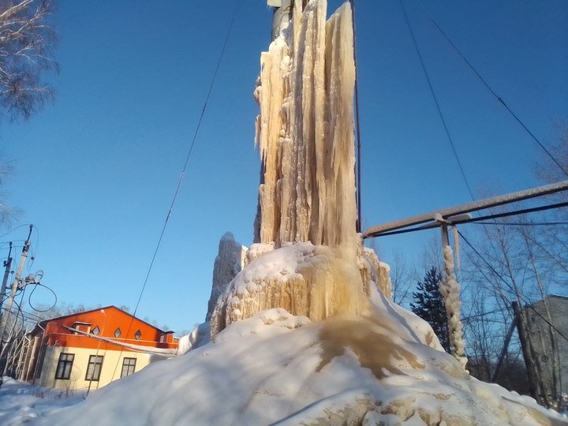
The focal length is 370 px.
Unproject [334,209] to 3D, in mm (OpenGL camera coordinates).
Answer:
(838, 58, -6176)

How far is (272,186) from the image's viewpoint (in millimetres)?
7602

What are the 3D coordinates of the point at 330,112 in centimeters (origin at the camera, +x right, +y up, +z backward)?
(84, 183, -682)

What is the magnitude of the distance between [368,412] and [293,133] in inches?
207

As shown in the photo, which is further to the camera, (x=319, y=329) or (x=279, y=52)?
(x=279, y=52)

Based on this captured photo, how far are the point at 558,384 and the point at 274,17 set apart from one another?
2045 cm

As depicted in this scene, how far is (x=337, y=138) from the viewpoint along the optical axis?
249 inches

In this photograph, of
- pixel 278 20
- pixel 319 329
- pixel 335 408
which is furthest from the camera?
pixel 278 20

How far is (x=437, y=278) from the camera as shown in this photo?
1942 centimetres

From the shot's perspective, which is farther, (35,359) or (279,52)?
(35,359)

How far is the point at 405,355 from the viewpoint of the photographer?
4438 millimetres

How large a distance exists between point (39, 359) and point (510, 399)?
901 inches

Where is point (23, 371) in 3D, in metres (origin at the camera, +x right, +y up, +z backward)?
(-16.11, -9.77, -23.17)

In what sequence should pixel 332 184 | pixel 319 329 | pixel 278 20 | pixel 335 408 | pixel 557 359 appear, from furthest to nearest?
1. pixel 557 359
2. pixel 278 20
3. pixel 332 184
4. pixel 319 329
5. pixel 335 408

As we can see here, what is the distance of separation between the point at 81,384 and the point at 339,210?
66.8 ft

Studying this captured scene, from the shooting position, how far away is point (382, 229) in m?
7.42

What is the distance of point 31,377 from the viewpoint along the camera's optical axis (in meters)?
21.9

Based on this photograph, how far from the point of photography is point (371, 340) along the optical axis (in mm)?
4652

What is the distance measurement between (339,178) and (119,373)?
66.7 ft

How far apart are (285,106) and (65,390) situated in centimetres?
1842

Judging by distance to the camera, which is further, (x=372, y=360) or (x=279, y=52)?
(x=279, y=52)

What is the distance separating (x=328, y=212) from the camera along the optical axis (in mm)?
6227

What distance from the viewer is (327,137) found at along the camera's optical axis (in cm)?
668
